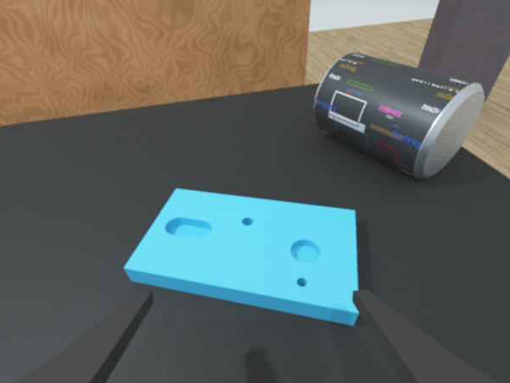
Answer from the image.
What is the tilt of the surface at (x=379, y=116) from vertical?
19 deg.

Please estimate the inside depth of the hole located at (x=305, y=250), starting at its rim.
6 mm.

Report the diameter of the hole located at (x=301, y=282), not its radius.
6 mm.

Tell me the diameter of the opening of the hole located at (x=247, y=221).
8 mm.

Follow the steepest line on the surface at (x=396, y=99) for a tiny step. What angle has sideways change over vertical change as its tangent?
42 deg.

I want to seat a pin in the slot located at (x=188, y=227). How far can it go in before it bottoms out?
7 mm.

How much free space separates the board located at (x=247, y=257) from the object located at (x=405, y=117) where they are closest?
60 mm.

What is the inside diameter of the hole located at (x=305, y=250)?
17 mm.

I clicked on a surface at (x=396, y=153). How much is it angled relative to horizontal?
76 deg.

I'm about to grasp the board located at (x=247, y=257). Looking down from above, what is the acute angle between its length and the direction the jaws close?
14 deg.

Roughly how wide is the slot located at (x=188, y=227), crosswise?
16 mm.

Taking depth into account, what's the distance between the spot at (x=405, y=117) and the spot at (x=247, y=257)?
148 mm.

